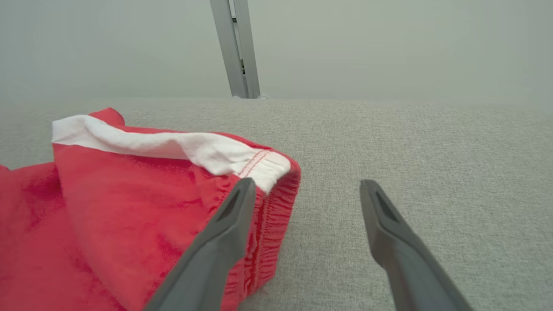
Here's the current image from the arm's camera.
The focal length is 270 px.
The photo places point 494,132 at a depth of 0.27 m.
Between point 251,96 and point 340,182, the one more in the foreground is point 340,182.
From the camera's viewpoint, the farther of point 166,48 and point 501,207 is point 166,48.
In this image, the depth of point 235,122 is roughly 0.32 m.
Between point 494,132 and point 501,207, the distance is 0.12 m.
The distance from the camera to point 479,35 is 0.51 m.
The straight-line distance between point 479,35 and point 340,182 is 0.54 m.
